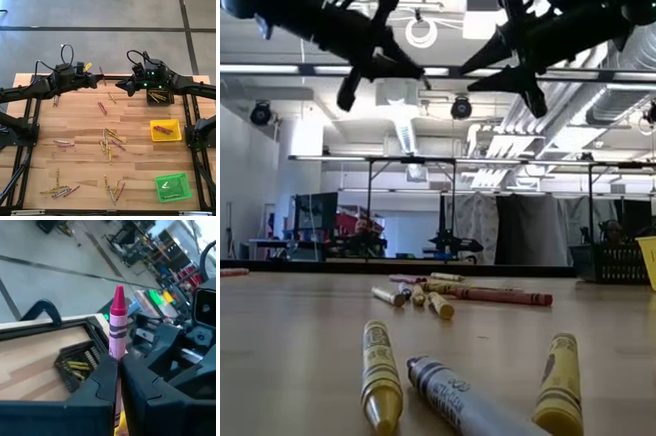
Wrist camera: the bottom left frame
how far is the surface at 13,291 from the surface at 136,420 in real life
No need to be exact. approx. 7 feet
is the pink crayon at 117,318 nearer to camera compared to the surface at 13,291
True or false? true
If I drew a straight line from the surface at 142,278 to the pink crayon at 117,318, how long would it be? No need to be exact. approx. 20 feet
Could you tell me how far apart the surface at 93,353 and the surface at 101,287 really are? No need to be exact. approx. 10 feet
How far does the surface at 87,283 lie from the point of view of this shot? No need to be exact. approx. 11 feet
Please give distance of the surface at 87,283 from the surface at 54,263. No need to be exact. approx. 2 feet
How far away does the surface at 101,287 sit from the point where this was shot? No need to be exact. approx. 12 feet
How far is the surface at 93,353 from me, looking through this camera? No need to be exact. approx. 2 feet
